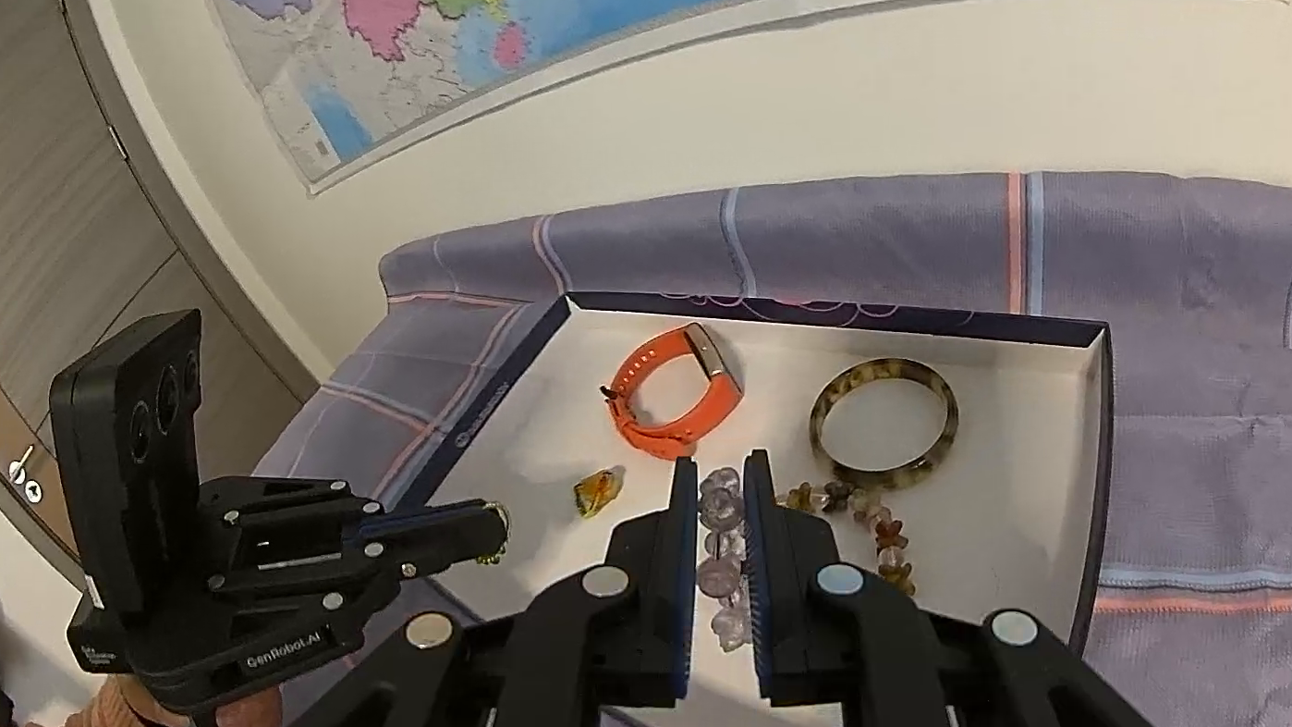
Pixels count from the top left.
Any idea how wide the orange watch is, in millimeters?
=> 59 mm
